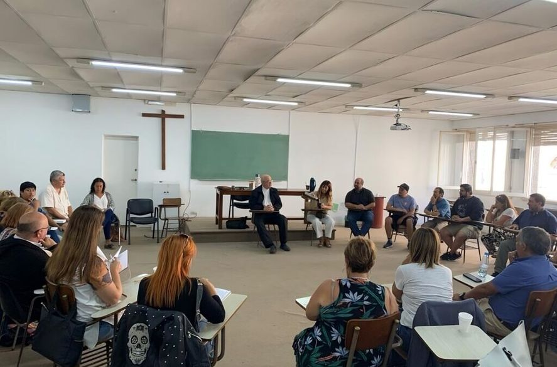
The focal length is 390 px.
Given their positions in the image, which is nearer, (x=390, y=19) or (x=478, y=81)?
(x=390, y=19)

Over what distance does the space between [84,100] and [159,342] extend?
23.0 ft

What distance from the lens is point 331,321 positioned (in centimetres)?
190

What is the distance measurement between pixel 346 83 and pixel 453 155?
17.7 ft

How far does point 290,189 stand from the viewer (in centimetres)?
770

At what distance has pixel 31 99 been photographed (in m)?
7.42

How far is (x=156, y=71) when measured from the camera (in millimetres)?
5285

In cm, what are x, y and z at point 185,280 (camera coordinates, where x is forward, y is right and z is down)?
(193, -46, 48)

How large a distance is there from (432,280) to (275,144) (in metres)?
6.65

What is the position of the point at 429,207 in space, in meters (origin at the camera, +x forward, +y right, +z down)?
(7.18, 2.79, 0.45)

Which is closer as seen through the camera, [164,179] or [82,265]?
[82,265]

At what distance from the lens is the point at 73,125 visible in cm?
765

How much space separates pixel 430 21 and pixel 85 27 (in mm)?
3019

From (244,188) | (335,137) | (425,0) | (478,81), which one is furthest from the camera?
(335,137)

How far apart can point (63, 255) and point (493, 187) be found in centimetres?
871

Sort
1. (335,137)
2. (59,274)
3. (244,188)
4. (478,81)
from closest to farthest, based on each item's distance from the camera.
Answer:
(59,274) → (478,81) → (244,188) → (335,137)

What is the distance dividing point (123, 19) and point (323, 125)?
6252 millimetres

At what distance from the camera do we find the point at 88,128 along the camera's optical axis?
304 inches

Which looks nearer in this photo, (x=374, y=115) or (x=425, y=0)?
(x=425, y=0)

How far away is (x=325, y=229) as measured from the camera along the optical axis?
22.7 ft

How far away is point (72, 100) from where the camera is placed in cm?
756

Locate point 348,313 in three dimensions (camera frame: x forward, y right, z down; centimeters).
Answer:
(188, 34, 63)

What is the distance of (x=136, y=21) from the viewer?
11.0ft
